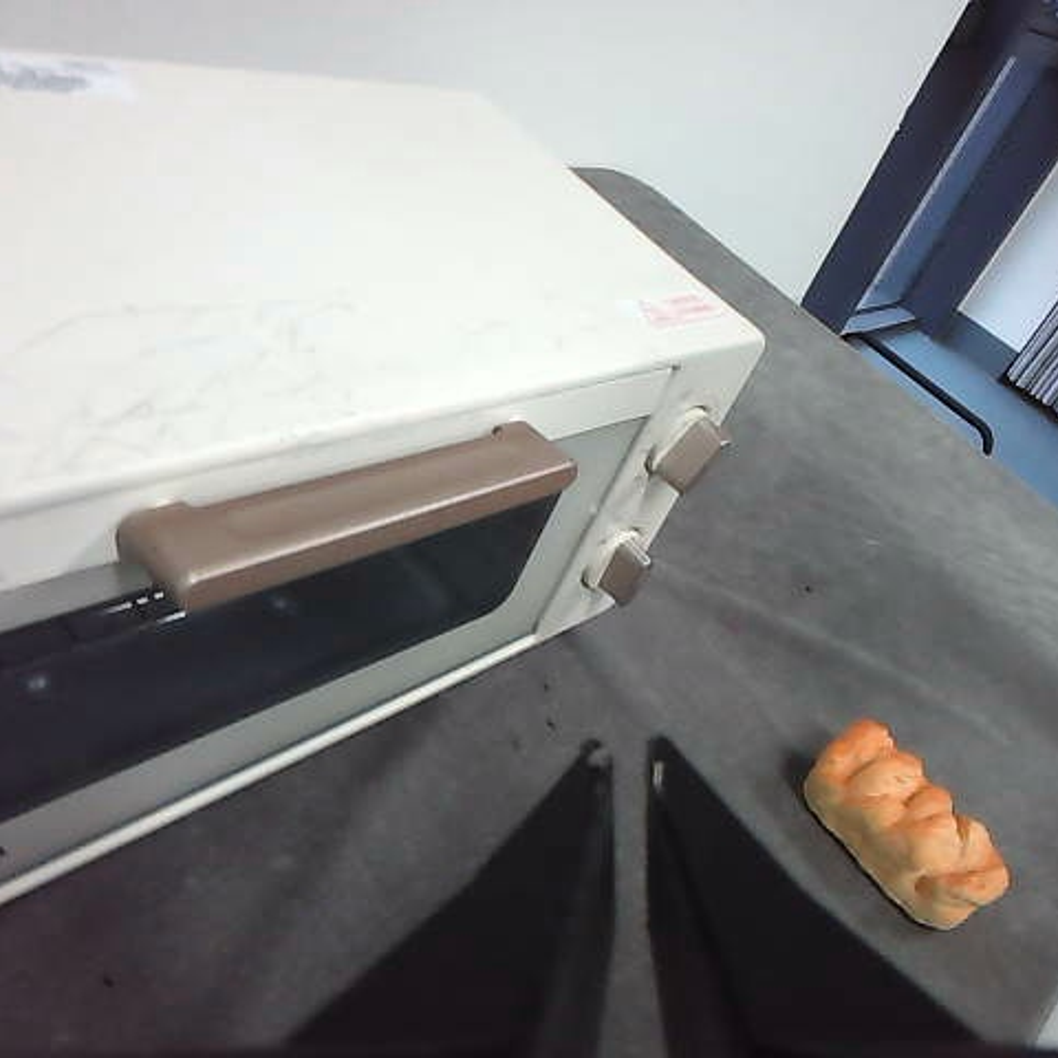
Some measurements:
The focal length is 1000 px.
Would the bread make it through a 30 millimetres-wide passage?
No
Depth reading at the bread, in mm?
477
